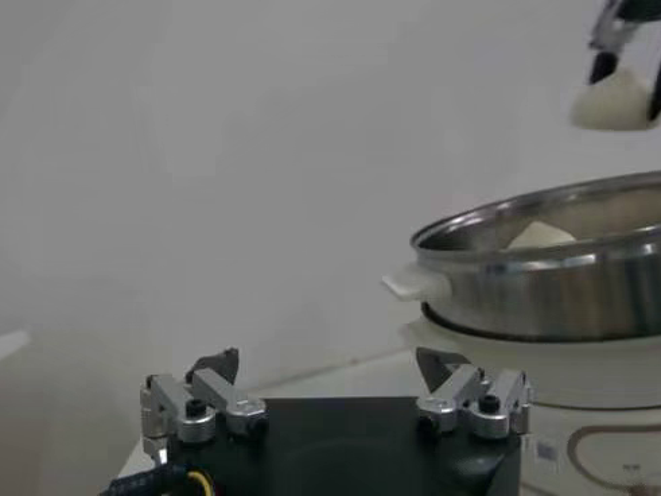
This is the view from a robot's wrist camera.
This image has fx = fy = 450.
point [128, 343] depth (cm): 71.4
3D dist point [128, 343] to point [85, 372] (cm): 9.2
distance from point [306, 90] to point [199, 325] (cm): 41.0
point [306, 90] distance from lens (cm): 68.2
point [12, 371] z distance from camera (cm): 70.1
